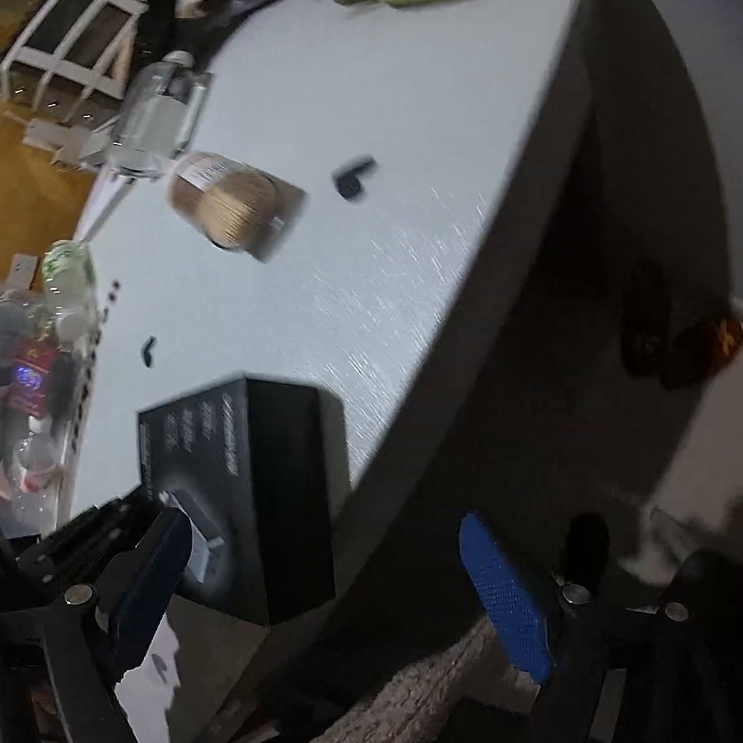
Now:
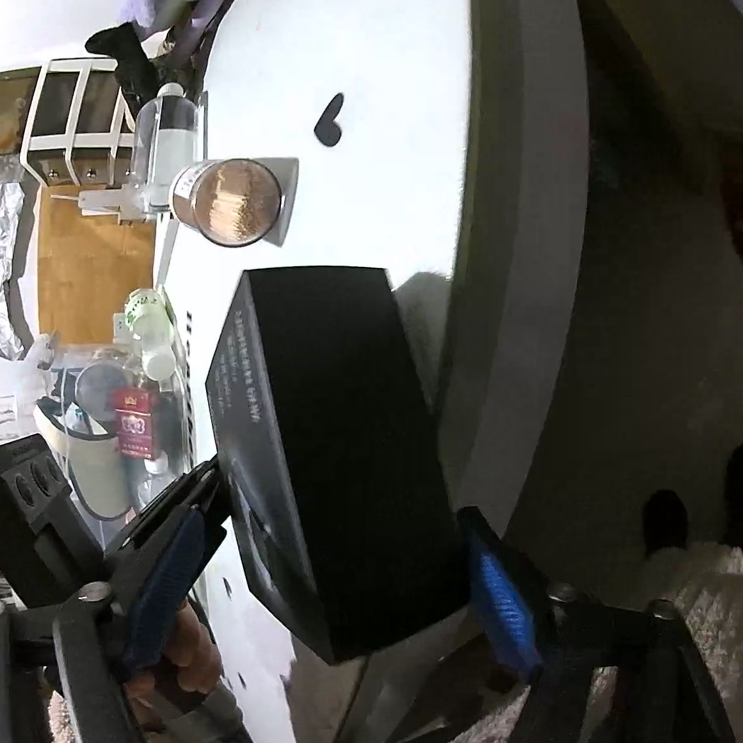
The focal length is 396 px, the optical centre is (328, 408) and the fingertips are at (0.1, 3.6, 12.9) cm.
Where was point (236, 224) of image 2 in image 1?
[230, 226]
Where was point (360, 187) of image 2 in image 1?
[365, 246]
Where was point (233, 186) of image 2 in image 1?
[240, 193]
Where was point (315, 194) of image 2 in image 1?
[317, 235]
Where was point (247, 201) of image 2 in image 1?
[249, 213]
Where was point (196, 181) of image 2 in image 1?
[214, 177]
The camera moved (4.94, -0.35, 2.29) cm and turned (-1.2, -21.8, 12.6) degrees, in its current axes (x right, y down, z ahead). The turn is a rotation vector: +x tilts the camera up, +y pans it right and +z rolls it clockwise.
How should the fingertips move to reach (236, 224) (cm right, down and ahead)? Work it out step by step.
In image 1: (230, 226)
Lens distortion: large, but it mostly cancels out here
Corrected for the turn = (230, 226) rotated by (1.2, 21.8, -12.6) degrees = (344, 232)
Shift in x = 344 − 236 = 108 px
Pixels from centre = 344 − 328 = 16 px
Depth = (focal length × move right − pixels from centre × move ahead) ÷ shift = (396 × 4.94 − 16 × 2.29) ÷ 108 = (1956.24 − 36.64) ÷ 108 = 1919.6 ÷ 108 = 17.8 cm
Right of the camera ≈ -4.6 cm
Down from the camera ≈ -9.1 cm
Offset = (right, down, depth) − fingertips = (-4.6, -9.1, 17.8) − (0.1, 3.6, 12.9) = (-4.7, -12.7, 4.9) cm
Between the fingers? no
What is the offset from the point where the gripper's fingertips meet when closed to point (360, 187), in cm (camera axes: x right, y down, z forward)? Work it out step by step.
In image 1: (365, 246)
Lens distortion: large, but it mostly cancels out here
Corrected for the turn = (365, 246) rotated by (1.2, 21.8, -12.6) degrees = (487, 197)
Shift in x = 487 − 360 = 127 px
Pixels from centre = 487 − 328 = 159 px
Depth = (focal length × move right − pixels from centre × move ahead) ÷ shift = (396 × 4.94 − 159 × 2.29) ÷ 127 = (1956.24 − 364.11) ÷ 127 = 1592.13 ÷ 127 = 12.5 cm
Right of the camera ≈ 1.2 cm
Down from the camera ≈ -7.8 cm
Offset = (right, down, depth) − fingertips = (1.2, -7.8, 12.5) − (0.1, 3.6, 12.9) = (1.1, -11.4, -0.4) cm
Between the fingers? no
